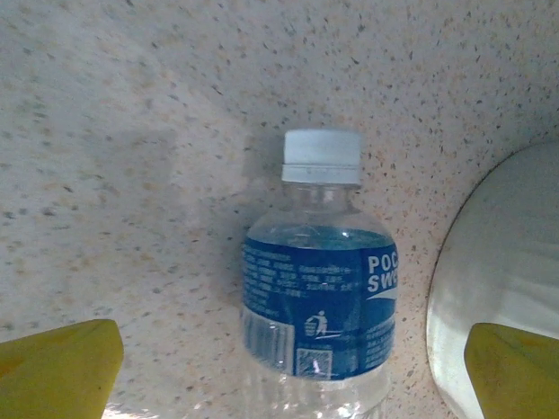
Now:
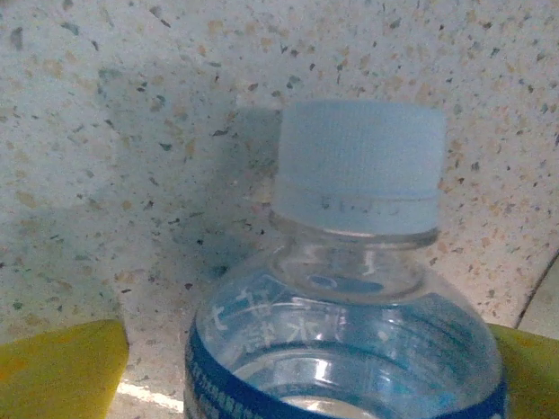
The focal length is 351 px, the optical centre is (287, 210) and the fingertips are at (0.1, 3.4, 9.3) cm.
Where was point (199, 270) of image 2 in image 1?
[236, 228]
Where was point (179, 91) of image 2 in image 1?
[225, 126]
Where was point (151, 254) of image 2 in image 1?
[209, 219]
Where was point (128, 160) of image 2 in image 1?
[199, 164]
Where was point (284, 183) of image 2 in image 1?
[288, 166]
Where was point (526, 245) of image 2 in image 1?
[432, 215]
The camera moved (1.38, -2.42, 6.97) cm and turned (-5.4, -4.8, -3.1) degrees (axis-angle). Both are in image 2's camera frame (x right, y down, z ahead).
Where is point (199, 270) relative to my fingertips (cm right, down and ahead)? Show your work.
Same point in image 1: (236, 228)
Lens distortion: small
Without the rotation = (236, 228) rotated by (5.4, 4.8, 3.1) degrees = (266, 193)
Disparity in y = 193 - 270 = -77 px
Pixels from centre = 193 - 210 = -17 px
Depth = (focal length * move down - pixels from centre * move ahead) / disparity = (351 * (-2.42) - (-17) * 6.97) / (-77) = (-849.42 - (-118.49)) / (-77) = -730.93 / (-77) = 9.5 cm
Right of the camera = (x - centre x) * depth / focal length = (199 - 287) * 9.5 / 351 = -2.4 cm
Down from the camera = (y - centre y) * depth / focal length = (270 - 210) * 9.5 / 351 = 1.6 cm
Offset = (right, down, depth) - fingertips = (-2.4, 1.6, 9.5) - (0.1, 3.4, 9.3) = (-2.5, -1.8, 0.2) cm
If I closed now, would that point be between the fingertips? maybe
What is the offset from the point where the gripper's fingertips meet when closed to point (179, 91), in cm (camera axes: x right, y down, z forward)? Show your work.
Same point in image 1: (225, 126)
Lens distortion: small
Without the rotation = (225, 126) rotated by (5.4, 4.8, 3.1) degrees = (259, 89)
Disparity in x = 259 - 179 = 80 px
Pixels from centre = 259 - 287 = -28 px
Depth = (focal length * move right - pixels from centre * move ahead) / disparity = (351 * 1.38 - (-28) * 6.97) / 80 = (484.38 - (-195.16)) / 80 = 679.54 / 80 = 8.5 cm
Right of the camera = (x - centre x) * depth / focal length = (179 - 287) * 8.5 / 351 = -2.6 cm
Down from the camera = (y - centre y) * depth / focal length = (91 - 210) * 8.5 / 351 = -2.9 cm
Offset = (right, down, depth) - fingertips = (-2.6, -2.9, 8.5) - (0.1, 3.4, 9.3) = (-2.7, -6.3, -0.8) cm
If I closed now, would that point be between the fingertips? no
